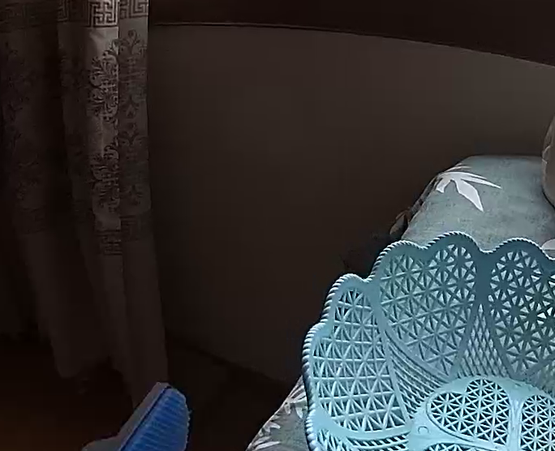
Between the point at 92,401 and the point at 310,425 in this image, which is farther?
the point at 92,401

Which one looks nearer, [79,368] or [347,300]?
[347,300]

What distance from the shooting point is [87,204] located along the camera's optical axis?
2.945 ft

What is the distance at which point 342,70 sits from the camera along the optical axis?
710 millimetres

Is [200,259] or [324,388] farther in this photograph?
[200,259]

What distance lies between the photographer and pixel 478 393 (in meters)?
0.23

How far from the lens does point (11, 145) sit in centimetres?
89.0

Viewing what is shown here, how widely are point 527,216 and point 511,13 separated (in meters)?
0.32

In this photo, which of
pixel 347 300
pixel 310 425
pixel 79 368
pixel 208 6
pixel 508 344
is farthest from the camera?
pixel 79 368

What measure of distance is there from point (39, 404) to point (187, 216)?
0.64m

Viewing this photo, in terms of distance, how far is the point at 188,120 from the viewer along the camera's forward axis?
0.90 metres

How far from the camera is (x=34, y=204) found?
942 millimetres

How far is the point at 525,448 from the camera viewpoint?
8.00 inches

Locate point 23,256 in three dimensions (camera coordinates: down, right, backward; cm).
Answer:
(6.0, -56.7, -100.6)

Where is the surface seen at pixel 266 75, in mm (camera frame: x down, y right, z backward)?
(-240, -23, -778)

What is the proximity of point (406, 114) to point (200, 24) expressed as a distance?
1.276ft

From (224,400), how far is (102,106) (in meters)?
0.70

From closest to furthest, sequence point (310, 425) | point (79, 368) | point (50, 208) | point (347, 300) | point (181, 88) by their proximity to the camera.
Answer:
point (310, 425)
point (347, 300)
point (181, 88)
point (50, 208)
point (79, 368)

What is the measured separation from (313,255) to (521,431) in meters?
0.67

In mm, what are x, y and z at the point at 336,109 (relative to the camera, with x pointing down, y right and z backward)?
(-175, 85, -741)

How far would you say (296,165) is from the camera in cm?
81.6

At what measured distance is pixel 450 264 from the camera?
0.25 meters

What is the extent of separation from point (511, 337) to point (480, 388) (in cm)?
3.8
